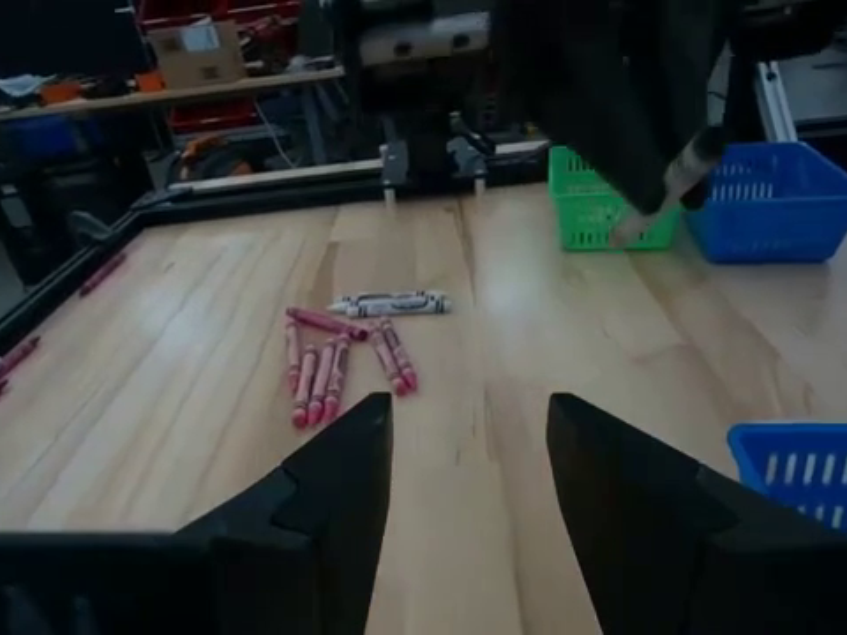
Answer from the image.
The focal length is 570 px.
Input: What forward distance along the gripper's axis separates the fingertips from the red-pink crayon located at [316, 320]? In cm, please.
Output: 32.2
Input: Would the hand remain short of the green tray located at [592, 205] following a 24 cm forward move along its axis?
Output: Yep.
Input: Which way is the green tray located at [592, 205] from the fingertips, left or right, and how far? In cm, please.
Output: right by 12.4
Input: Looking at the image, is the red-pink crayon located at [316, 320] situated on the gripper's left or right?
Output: left
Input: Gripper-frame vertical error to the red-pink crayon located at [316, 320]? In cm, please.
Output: down by 9.5
